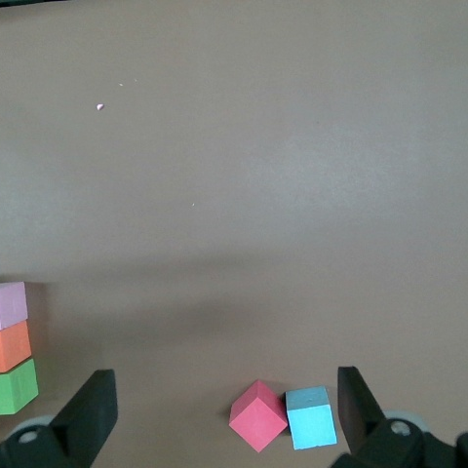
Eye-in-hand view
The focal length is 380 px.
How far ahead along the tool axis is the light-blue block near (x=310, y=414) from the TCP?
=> Looks like 33.8 cm.
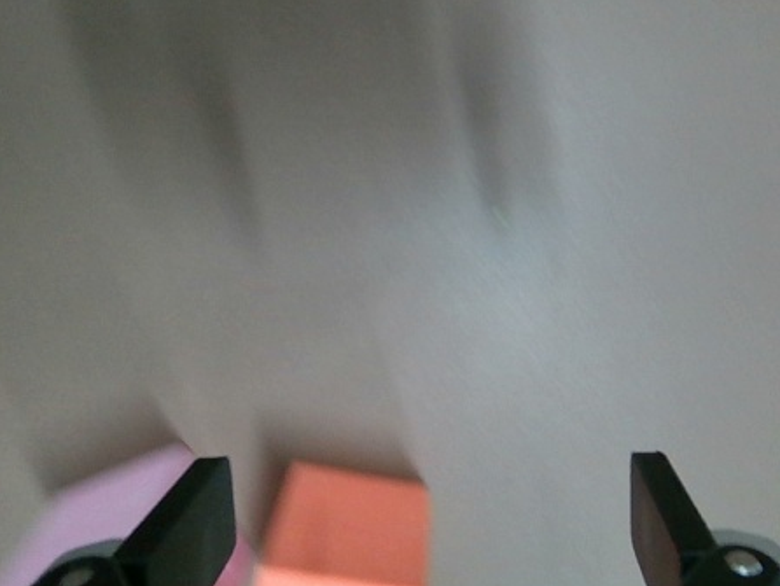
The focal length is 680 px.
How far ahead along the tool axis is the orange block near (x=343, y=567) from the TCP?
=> Looks like 7.3 cm.
